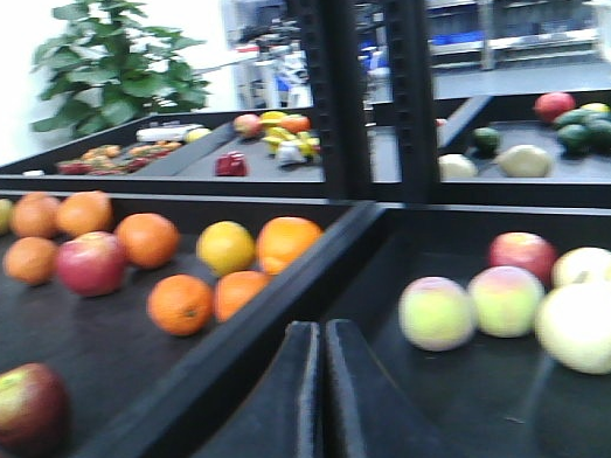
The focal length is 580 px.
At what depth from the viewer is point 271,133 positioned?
1.579 meters

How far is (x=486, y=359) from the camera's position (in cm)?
59.9

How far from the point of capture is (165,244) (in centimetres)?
92.5

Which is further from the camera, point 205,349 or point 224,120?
point 224,120

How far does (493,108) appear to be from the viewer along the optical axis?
4.952 ft

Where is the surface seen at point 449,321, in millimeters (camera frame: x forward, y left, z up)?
(599, -149, -96)

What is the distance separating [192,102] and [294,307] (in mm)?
2483

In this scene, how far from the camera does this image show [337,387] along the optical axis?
3.71 inches

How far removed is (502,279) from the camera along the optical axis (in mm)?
621

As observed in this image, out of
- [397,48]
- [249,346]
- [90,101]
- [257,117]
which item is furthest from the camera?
[90,101]

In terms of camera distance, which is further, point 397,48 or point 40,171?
point 40,171

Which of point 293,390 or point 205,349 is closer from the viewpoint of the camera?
point 293,390

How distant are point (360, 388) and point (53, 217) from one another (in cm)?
117.6

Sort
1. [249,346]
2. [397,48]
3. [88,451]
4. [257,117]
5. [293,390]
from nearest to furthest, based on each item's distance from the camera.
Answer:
[293,390]
[88,451]
[249,346]
[397,48]
[257,117]

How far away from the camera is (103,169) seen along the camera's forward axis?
1622mm

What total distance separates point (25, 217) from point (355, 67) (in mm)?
699

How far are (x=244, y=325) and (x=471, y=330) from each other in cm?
24.0

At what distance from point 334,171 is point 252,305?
13.89 inches

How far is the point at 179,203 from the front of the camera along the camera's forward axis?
1062 mm

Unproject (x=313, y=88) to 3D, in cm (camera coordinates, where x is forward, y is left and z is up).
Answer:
(87.7, -1.2, 21.5)

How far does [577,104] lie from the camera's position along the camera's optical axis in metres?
1.427

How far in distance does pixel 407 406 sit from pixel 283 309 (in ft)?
1.751

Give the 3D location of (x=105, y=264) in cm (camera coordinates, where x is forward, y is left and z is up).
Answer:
(85.1, 29.0, -5.2)
